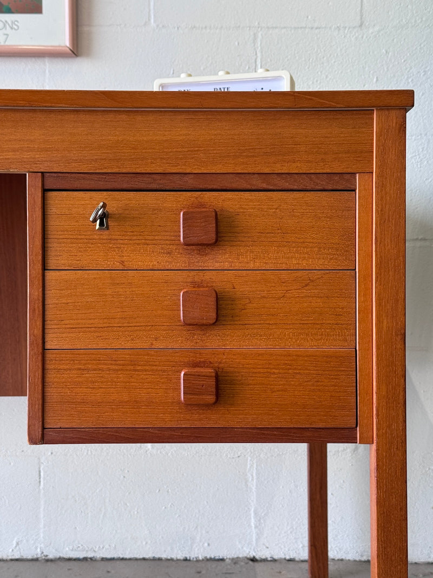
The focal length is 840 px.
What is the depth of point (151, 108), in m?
1.096
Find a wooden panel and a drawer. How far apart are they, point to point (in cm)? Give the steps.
Wooden panel: pixel (201, 434), depth ≈ 111.6 cm
Drawer: pixel (238, 388), depth ≈ 111.4 cm
Difference across the image ≈ 7.9 cm
Depth difference = 111.6 - 111.4 = 0.2 cm
Distance = √(difference across the image² + depth difference²) = √(7.9² + 0.2²) = 7.9 cm
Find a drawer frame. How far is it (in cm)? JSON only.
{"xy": [206, 184], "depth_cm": 111.2}
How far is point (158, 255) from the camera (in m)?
1.113
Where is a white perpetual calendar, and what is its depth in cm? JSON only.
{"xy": [230, 82], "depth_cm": 126.4}
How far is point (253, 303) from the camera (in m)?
1.113
